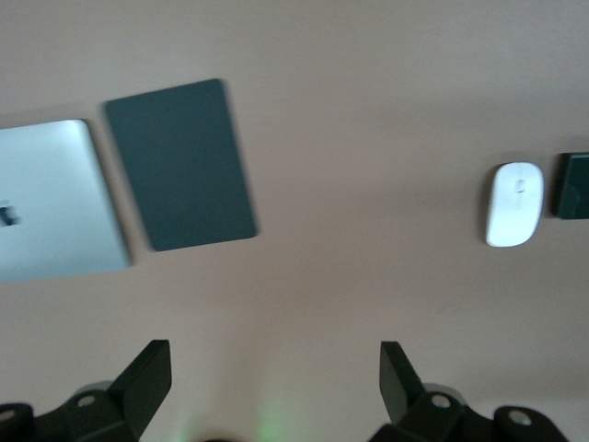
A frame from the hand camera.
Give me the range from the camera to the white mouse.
Looking through the camera, the white mouse is about 43.7 cm away.
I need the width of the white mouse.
From the image, the width of the white mouse is estimated at 6.6 cm.
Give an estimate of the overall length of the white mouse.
The true length of the white mouse, not its pixel size, is 11.1 cm.
